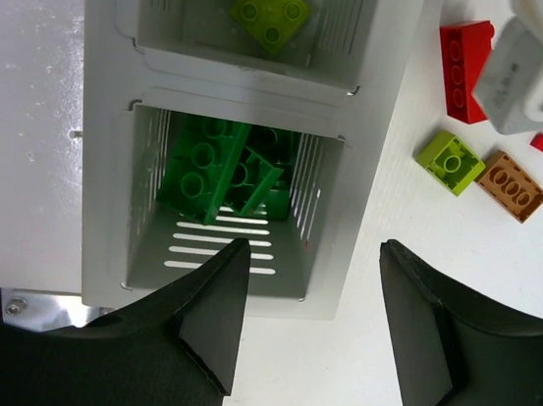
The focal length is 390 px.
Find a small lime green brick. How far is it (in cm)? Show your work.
Pixel: (448, 158)
Opposite edges: (430, 143), (471, 182)
Span in pixels = √((471 − 430)² + (182 − 143)²) = 57 px
Actual span ≈ 4.4 cm
Depth = focal length × actual span / span in pixels = 390 × 4.4 / 57 = 30.1 cm
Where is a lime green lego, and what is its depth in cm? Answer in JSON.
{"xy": [271, 13], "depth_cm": 20.4}
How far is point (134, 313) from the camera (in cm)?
7.8
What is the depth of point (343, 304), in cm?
33.9
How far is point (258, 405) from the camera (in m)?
0.369
